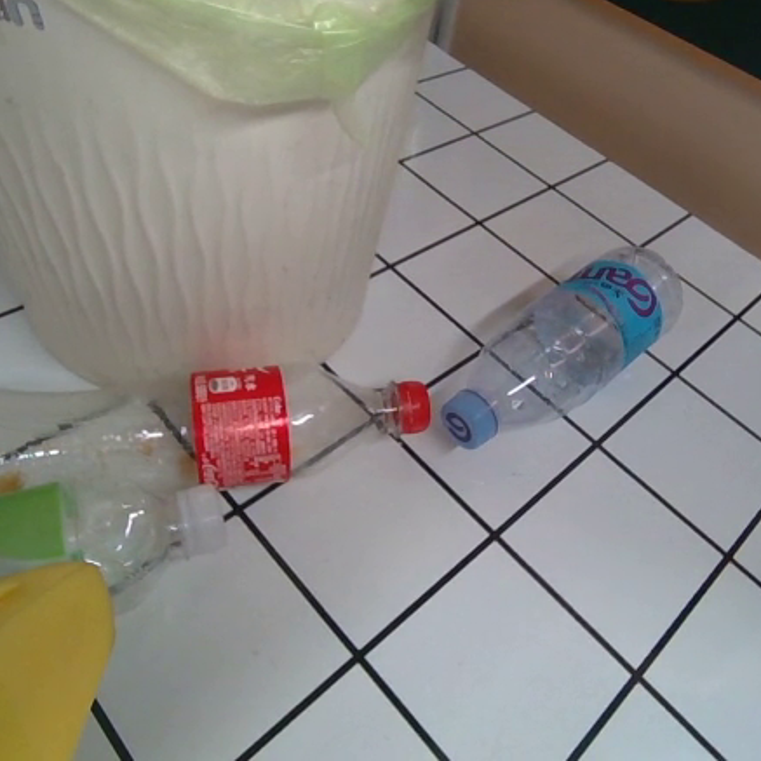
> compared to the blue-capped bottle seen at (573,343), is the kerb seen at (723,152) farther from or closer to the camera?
Farther.
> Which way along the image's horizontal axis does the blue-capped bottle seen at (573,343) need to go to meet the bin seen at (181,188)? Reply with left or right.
Left.
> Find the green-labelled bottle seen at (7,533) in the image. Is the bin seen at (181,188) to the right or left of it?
Right.
